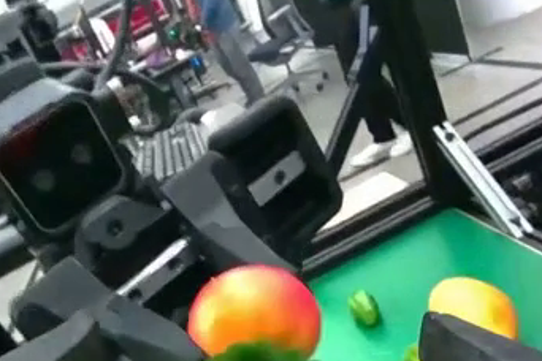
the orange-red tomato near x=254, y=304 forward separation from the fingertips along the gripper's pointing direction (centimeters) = 1.6
